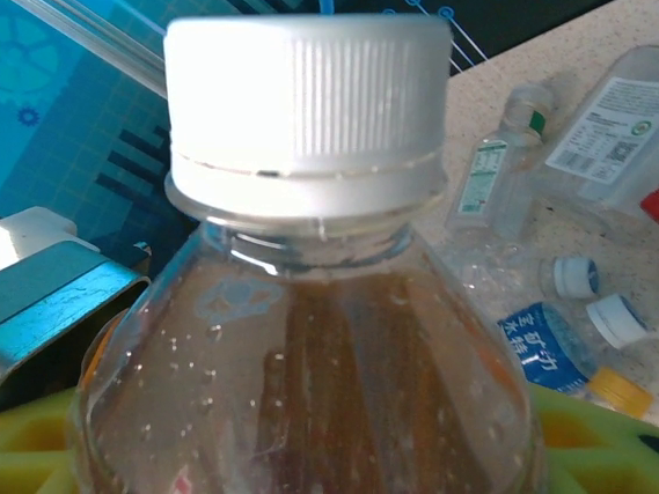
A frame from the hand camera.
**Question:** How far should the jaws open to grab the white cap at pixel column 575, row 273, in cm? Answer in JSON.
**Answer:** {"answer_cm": 3.0}

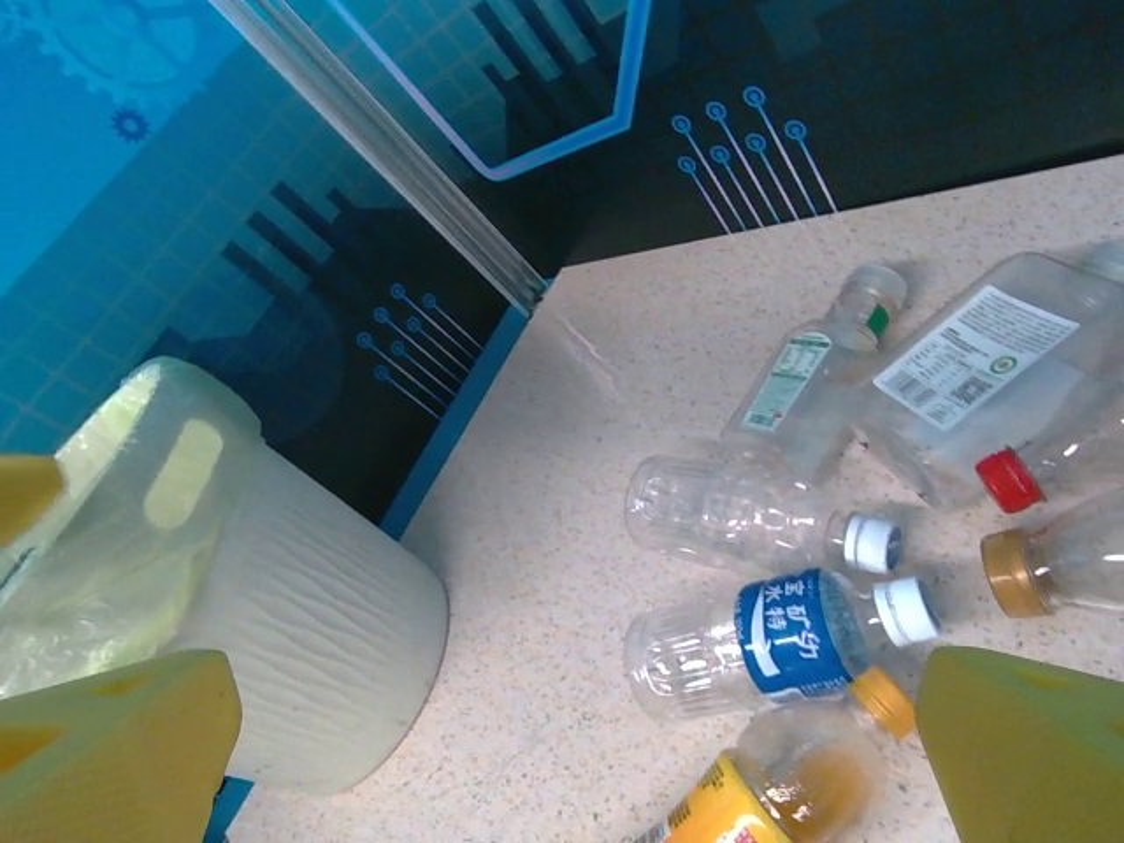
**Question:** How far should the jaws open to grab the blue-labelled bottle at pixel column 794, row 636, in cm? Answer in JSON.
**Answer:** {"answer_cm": 5.9}

